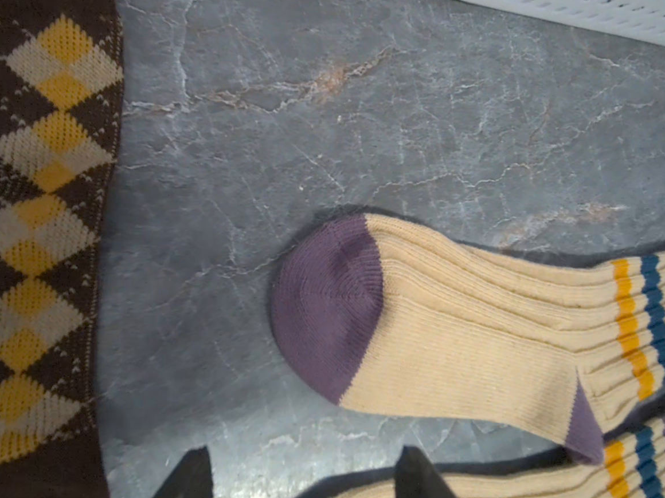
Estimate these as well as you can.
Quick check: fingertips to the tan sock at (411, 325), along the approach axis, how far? 68 mm.
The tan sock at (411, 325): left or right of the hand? Right.
